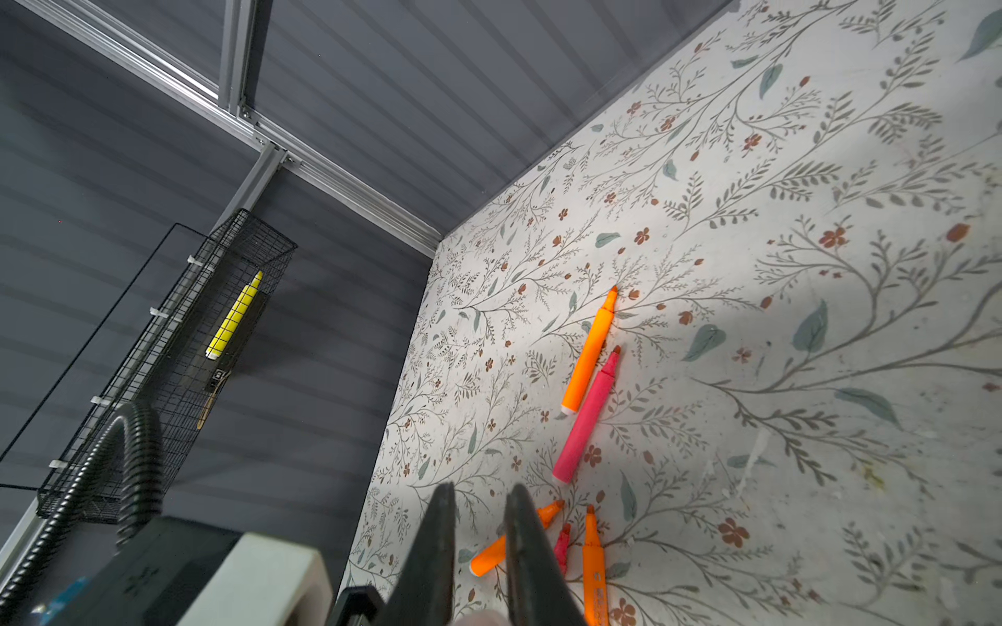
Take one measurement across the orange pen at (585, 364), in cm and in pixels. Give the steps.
Physical size ~ 12.3 cm
Edges: (567, 414), (615, 286)
Size in the image = sqrt((615 - 567)**2 + (414 - 286)**2) = 137 px
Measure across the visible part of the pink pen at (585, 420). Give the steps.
Physical size ~ 11.8 cm
Edges: (559, 480), (619, 347)
Size in the image = sqrt((619 - 559)**2 + (480 - 347)**2) = 146 px
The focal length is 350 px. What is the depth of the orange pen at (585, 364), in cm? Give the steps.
Depth = focal length * physical size / size in the image = 350 * 12.3 / 137 = 31.4 cm
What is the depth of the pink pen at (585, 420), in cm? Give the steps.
Depth = focal length * physical size / size in the image = 350 * 11.8 / 146 = 28.3 cm
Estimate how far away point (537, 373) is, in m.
0.39
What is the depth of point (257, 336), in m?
0.61
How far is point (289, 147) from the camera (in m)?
0.70
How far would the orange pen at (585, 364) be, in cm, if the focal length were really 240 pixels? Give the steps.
Depth = focal length * physical size / size in the image = 240 * 12.3 / 137 = 21.5 cm
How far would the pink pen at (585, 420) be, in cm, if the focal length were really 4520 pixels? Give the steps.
Depth = focal length * physical size / size in the image = 4520 * 11.8 / 146 = 365.3 cm
